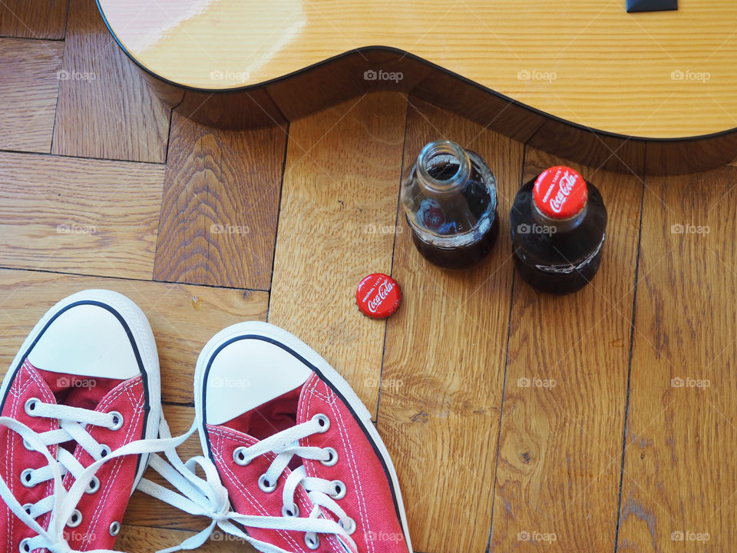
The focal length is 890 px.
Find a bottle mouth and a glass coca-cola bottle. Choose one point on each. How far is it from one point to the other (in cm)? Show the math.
Bottle mouth: at (441, 160), depth ~ 49.6 cm
Glass coca-cola bottle: at (451, 205), depth ~ 49.5 cm
Gap across the image ~ 2.5 cm
Depth gap = 49.6 - 49.5 = 0.1 cm
Straight-line distance = sqrt(gap across the image**2 + depth gap**2) = sqrt(2.5**2 + 0.1**2) = 2.5 cm
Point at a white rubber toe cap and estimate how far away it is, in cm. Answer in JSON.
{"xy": [86, 345], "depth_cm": 58.9}
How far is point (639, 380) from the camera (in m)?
0.58
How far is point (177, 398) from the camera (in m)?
0.60
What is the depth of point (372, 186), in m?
0.60
